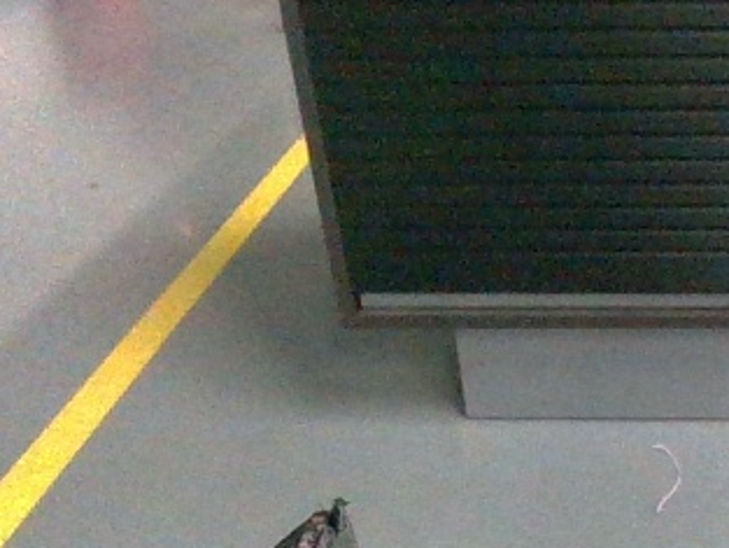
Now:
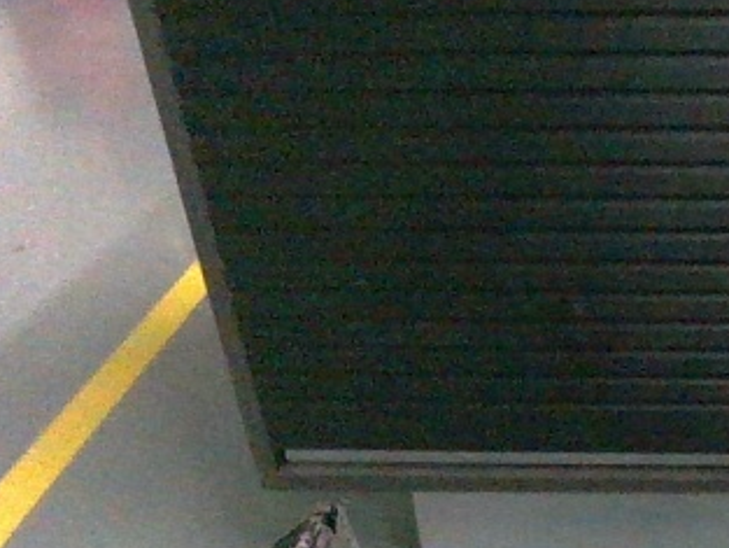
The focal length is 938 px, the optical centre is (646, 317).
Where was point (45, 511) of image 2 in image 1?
[144, 378]
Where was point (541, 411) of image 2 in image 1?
[562, 261]
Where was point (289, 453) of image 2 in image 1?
[365, 298]
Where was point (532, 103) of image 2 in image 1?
[559, 9]
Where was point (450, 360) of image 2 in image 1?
[492, 218]
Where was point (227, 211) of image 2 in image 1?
[325, 96]
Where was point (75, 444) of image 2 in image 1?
[162, 330]
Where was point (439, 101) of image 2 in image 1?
[489, 8]
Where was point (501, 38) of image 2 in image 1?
out of view
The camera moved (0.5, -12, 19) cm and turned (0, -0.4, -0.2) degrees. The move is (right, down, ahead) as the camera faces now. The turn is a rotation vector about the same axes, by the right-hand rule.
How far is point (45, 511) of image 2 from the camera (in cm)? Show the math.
Match in image 1: (144, 378)
Lens distortion: too large to triangulate
Depth ≈ 90.1 cm
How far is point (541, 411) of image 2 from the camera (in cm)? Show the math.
Match in image 1: (562, 261)
Lens distortion: small
Corrected for the turn = (562, 261) rotated by (0, 0.4, 0.2) degrees = (569, 261)
Parallax in y = 261 − 411 = -150 px
Pixels from centre = 261 − 317 = -56 px
Depth = (focal length × move down − pixels from centre × move ahead) / parallax = (938 × (-12) − (-56) × 19) / (-150) = (-11256 − (-1064)) / (-150) = -10192 / (-150) = 67.9 cm
